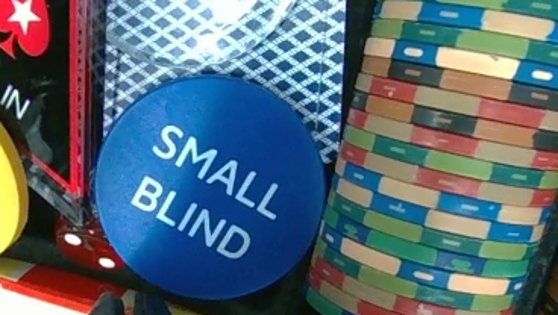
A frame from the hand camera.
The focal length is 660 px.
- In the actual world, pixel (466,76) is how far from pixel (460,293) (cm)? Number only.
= 4
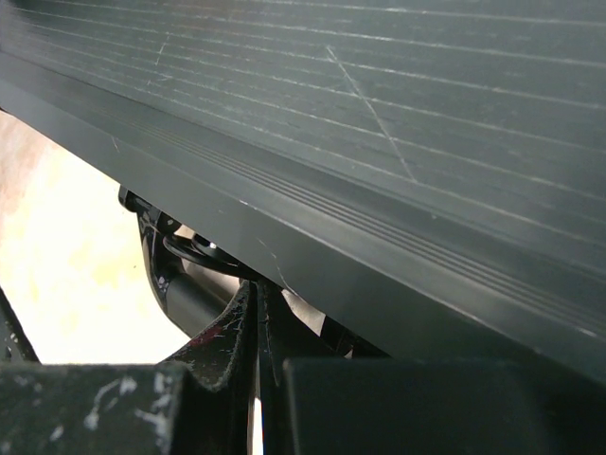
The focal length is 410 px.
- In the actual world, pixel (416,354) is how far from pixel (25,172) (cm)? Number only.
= 38
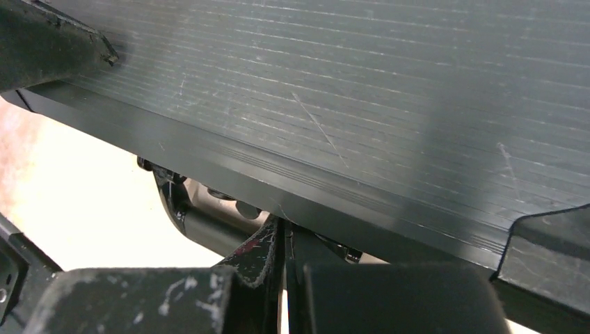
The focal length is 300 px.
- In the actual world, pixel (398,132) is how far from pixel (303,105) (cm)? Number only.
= 3
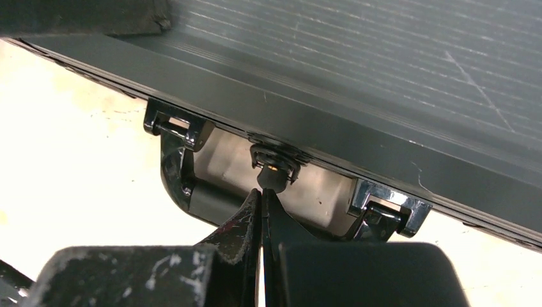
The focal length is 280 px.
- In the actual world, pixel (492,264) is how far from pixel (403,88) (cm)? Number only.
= 15
